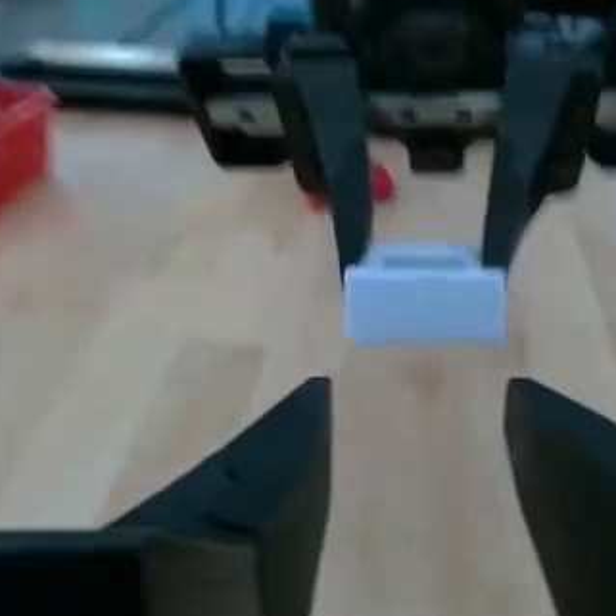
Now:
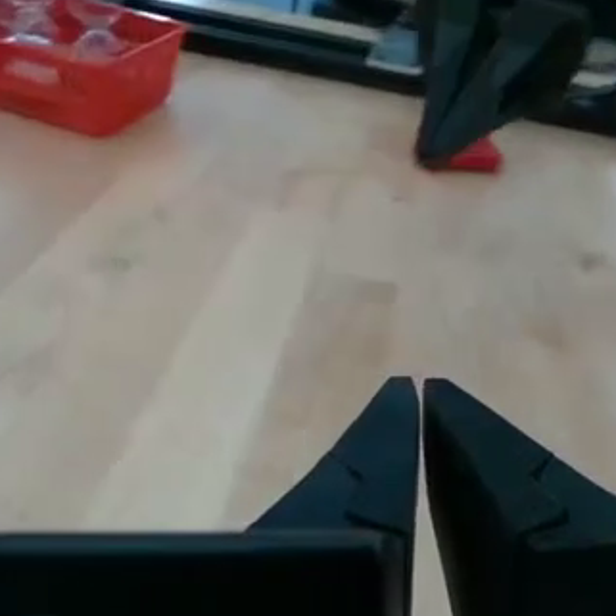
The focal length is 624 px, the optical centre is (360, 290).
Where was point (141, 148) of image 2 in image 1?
[14, 229]
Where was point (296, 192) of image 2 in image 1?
[172, 255]
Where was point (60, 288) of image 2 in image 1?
out of view
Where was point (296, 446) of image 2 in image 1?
hidden
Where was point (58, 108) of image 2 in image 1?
out of view
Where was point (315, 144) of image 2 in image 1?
[201, 197]
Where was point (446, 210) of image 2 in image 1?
[331, 251]
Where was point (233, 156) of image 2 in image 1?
[111, 223]
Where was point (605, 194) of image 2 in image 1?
hidden
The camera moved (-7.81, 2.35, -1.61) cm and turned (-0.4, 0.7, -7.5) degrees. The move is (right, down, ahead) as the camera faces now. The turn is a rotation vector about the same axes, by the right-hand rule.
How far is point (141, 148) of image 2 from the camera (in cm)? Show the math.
In image 1: (14, 229)
Lens distortion: small
Without the rotation = (14, 229) rotated by (0.4, -0.7, 7.5) degrees = (15, 179)
Shift in x = 15 - 141 = -126 px
Pixels from centre = 15 - 360 = -345 px
Depth = (focal length * move right - pixels from centre * move ahead) / shift = (624 * (-7.81) - (-345) * (-1.61)) / (-126) = (-4873.44 - 555.45) / (-126) = -5428.89 / (-126) = 43.1 cm
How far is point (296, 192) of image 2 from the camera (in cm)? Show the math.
In image 1: (172, 255)
Lens distortion: small
Without the rotation = (172, 255) rotated by (0.4, -0.7, 7.5) degrees = (170, 226)
Shift in x = 170 - 296 = -126 px
Pixels from centre = 170 - 360 = -190 px
Depth = (focal length * move right - pixels from centre * move ahead) / shift = (624 * (-7.81) - (-190) * (-1.61)) / (-126) = (-4873.44 - 305.9) / (-126) = -5179.34 / (-126) = 41.1 cm
